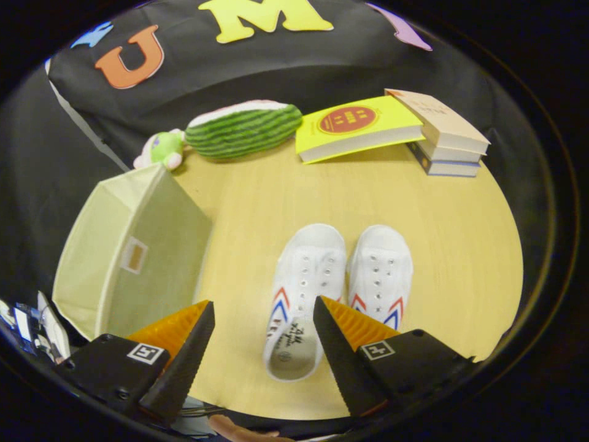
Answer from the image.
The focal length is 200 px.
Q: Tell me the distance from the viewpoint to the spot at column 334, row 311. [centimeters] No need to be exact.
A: 12
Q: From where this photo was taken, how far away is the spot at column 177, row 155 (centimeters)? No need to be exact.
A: 44
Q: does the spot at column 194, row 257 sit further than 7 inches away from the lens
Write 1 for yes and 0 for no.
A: 1
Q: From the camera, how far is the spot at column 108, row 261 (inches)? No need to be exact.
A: 10
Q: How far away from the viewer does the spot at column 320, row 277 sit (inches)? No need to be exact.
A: 9
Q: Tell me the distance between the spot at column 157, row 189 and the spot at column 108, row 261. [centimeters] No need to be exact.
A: 26
